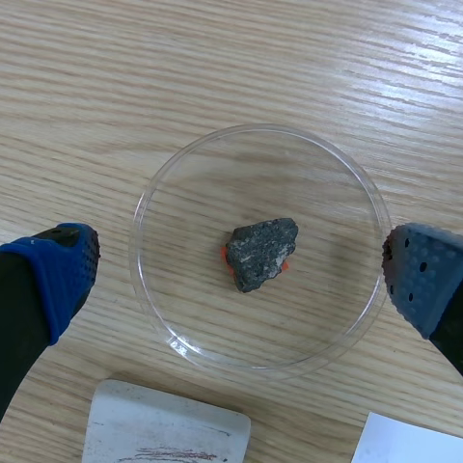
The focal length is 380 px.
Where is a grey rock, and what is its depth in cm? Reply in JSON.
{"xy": [262, 254], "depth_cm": 13.1}
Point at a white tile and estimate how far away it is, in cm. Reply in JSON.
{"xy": [166, 431], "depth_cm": 14.6}
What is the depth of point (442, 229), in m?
0.137
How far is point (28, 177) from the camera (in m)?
0.153
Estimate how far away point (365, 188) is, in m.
0.138
